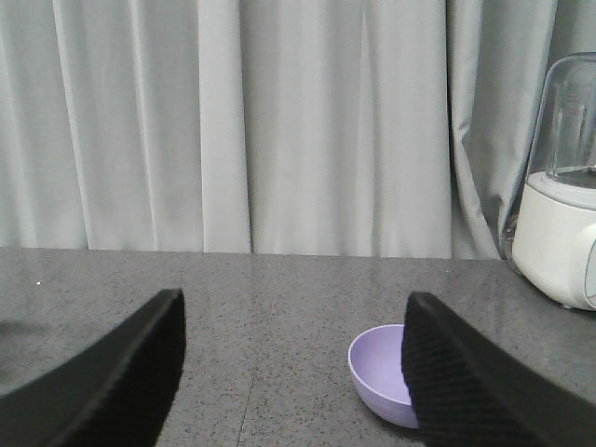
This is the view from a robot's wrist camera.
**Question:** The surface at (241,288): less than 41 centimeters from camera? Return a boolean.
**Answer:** False

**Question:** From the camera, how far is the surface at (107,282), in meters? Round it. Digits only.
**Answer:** 0.78

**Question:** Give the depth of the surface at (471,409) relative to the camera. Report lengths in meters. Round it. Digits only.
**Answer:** 0.08

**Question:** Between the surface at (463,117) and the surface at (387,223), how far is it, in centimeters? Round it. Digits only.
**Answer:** 23

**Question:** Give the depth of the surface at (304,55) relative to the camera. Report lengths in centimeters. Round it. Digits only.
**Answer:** 78

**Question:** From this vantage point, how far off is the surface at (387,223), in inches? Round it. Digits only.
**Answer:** 34

